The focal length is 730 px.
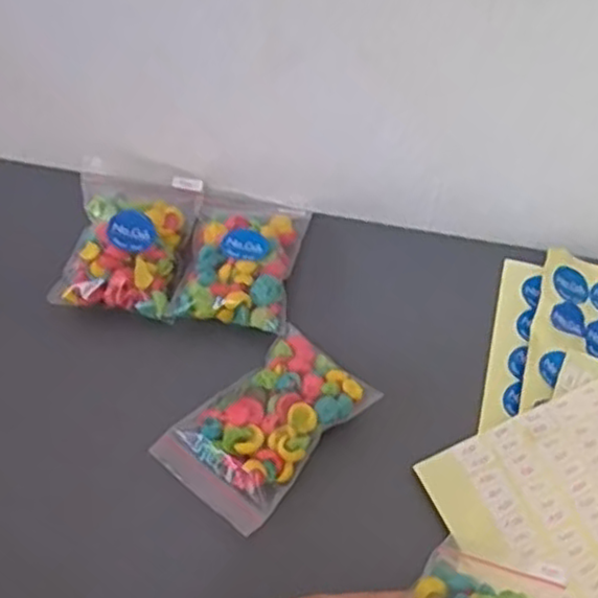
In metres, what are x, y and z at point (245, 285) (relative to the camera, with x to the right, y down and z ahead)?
(-0.033, -0.007, 0.459)

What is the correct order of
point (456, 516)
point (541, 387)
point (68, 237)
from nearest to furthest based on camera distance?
point (456, 516)
point (541, 387)
point (68, 237)

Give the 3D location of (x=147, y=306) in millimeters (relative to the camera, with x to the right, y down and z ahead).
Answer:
(-92, 6, 457)

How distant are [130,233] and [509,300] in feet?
0.83

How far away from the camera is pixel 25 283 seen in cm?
47.4

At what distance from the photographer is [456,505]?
393 mm

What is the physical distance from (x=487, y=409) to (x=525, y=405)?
0.075ft

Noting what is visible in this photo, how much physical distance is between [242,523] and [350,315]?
0.493 feet

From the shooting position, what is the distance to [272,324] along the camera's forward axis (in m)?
0.45

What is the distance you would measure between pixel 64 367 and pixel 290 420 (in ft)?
0.50

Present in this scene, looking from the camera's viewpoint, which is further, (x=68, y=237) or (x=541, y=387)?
(x=68, y=237)

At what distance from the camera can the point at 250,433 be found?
0.41 metres

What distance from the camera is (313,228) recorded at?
50.4cm

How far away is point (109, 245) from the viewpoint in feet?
1.53

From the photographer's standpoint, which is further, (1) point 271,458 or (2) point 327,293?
(2) point 327,293

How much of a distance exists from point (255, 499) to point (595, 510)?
0.634 feet

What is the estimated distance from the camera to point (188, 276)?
0.47 meters

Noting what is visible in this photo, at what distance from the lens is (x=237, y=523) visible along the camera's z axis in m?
0.39

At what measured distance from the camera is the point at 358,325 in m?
0.46

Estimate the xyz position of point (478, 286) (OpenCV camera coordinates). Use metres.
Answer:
(0.123, -0.008, 0.493)

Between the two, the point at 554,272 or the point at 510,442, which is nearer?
the point at 510,442

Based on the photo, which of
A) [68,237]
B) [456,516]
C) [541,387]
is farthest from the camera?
[68,237]

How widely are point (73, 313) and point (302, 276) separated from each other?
5.70 inches
